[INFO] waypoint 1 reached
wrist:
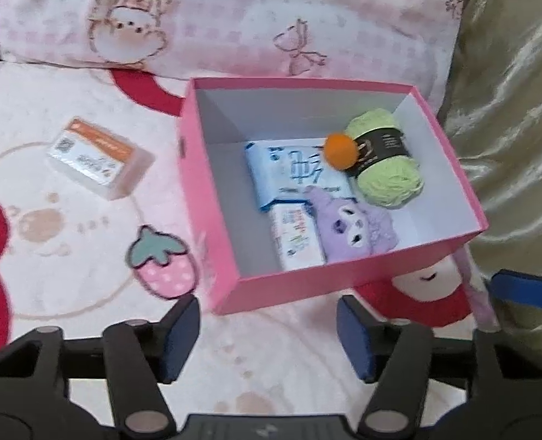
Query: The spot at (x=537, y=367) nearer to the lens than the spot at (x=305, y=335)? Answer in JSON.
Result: {"estimate": true}
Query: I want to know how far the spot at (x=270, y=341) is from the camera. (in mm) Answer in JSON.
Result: {"estimate_mm": 383}
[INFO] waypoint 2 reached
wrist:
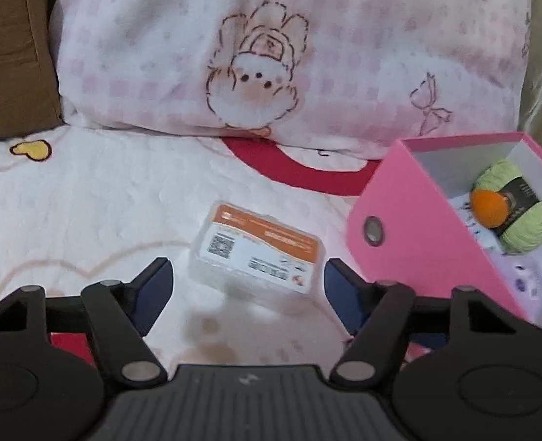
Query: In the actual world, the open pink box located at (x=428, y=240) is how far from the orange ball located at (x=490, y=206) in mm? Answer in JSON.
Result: {"estimate_mm": 172}
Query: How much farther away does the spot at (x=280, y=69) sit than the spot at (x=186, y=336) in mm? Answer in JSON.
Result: {"estimate_mm": 92}
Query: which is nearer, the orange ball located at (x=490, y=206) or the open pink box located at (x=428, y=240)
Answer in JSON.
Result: {"estimate": "open pink box"}
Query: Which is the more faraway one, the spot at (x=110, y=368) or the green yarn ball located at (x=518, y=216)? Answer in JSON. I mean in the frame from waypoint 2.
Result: {"estimate": "green yarn ball located at (x=518, y=216)"}
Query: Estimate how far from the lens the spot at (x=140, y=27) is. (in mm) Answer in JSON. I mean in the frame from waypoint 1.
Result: {"estimate_mm": 431}
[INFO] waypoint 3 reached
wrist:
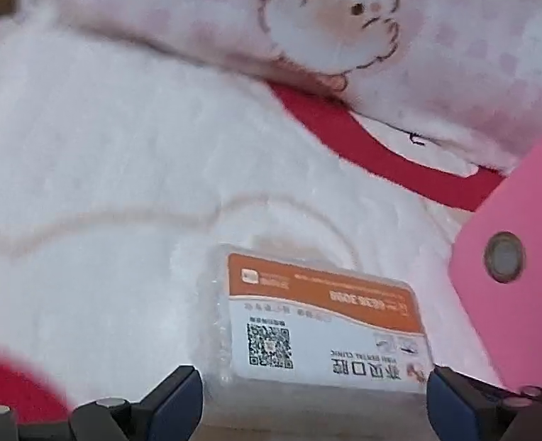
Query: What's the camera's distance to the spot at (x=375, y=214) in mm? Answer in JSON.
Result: {"estimate_mm": 280}
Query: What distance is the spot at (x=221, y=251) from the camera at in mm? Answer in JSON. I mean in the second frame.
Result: {"estimate_mm": 245}
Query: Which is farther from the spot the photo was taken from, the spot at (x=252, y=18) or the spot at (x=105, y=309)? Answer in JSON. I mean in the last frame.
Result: {"estimate": "spot at (x=252, y=18)"}
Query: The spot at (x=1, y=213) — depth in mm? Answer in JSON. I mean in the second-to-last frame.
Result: {"estimate_mm": 221}
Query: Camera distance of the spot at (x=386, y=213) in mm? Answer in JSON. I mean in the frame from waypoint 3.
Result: {"estimate_mm": 284}
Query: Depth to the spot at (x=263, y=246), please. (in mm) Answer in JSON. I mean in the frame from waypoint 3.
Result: {"estimate_mm": 232}
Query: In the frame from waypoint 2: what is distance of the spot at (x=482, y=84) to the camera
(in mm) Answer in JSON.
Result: {"estimate_mm": 403}
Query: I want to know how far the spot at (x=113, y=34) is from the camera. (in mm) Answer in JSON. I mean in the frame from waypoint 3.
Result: {"estimate_mm": 277}
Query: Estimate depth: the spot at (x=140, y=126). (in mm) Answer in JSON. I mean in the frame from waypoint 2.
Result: {"estimate_mm": 312}
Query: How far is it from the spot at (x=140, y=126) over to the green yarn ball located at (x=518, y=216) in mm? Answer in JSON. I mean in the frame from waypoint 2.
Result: {"estimate_mm": 417}
